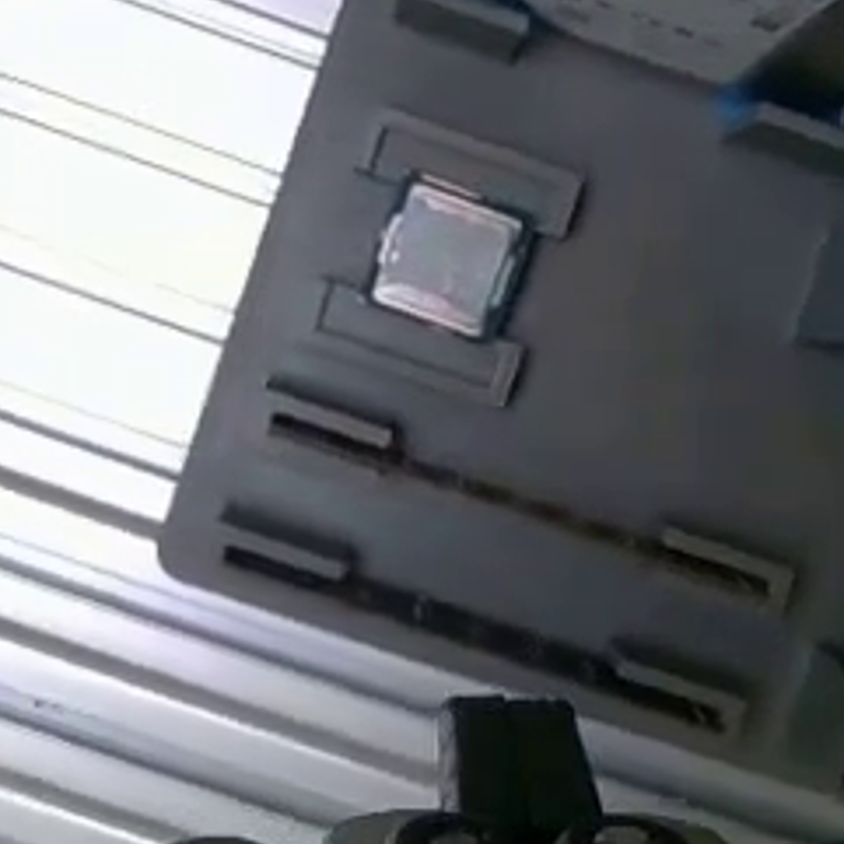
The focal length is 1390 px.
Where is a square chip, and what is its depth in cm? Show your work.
Position in the image: (450, 260)
Edges: (382, 234), (514, 281)
Size in the image = √((514 − 382)² + (281 − 234)²) = 140 px
Actual size ≈ 3.6 cm
Distance from the camera = focal length × actual size ÷ size in the image = 1390 × 3.6 ÷ 140 = 35.7 cm
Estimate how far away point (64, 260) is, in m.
0.376
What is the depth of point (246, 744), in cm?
38.3
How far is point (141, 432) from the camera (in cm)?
37.7
